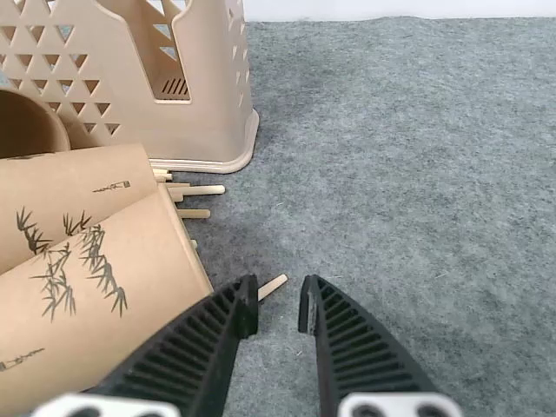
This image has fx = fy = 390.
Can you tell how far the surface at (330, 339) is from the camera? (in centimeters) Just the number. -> 9.8
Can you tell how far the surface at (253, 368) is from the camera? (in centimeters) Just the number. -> 18.7
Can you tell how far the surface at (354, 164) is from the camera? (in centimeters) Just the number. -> 27.1
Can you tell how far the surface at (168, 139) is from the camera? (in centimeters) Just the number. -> 25.4
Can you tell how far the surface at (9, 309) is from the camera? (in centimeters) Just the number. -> 13.7
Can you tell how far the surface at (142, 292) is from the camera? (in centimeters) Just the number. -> 14.2
